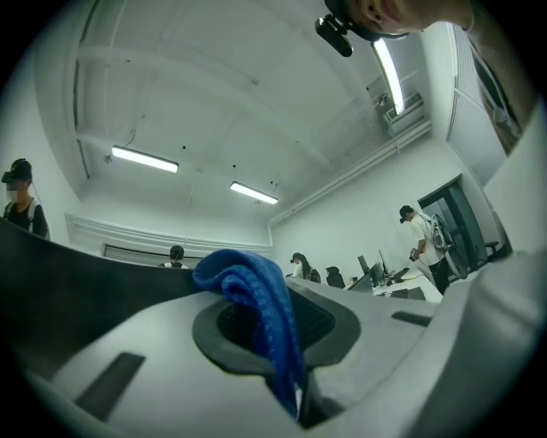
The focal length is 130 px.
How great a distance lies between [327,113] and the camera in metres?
1.814

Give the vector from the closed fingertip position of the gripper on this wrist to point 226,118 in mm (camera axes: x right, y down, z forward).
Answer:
(-740, -1644, 1621)

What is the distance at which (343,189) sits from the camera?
284.5 centimetres

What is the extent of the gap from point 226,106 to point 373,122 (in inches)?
112.01

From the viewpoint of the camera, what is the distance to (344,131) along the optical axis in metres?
2.134

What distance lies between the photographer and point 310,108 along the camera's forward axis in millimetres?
1734

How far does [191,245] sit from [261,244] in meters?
1.993

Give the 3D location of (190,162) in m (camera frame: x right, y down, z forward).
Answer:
(-1.673, -1.095, 2.265)

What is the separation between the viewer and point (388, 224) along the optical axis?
2.044 meters

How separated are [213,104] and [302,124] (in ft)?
5.044

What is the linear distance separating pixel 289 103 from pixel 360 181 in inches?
87.23

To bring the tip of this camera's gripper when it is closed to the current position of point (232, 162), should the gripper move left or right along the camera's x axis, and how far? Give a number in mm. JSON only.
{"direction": "left", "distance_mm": 828}

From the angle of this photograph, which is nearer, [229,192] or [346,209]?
[346,209]

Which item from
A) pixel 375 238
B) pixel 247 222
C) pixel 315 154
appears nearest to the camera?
pixel 375 238

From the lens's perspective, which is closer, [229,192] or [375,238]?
[375,238]

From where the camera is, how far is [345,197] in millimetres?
2778

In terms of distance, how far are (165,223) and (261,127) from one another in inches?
111.34

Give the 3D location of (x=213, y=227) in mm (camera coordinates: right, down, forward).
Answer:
(-1506, 294, 3120)

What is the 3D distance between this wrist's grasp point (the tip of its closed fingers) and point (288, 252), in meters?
3.702

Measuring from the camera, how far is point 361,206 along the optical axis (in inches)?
98.35

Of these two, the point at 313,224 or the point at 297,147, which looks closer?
the point at 297,147

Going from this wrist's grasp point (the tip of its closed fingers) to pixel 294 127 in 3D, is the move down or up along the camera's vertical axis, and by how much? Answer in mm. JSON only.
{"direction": "up", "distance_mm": 1653}

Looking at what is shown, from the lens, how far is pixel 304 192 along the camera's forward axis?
3611 mm

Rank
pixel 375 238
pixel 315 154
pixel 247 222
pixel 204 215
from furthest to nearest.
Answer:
pixel 247 222 > pixel 204 215 > pixel 315 154 > pixel 375 238

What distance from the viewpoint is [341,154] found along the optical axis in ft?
8.778

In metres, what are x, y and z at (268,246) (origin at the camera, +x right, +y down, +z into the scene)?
(-0.105, 0.934, 3.899)

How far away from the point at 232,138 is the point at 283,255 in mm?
3267
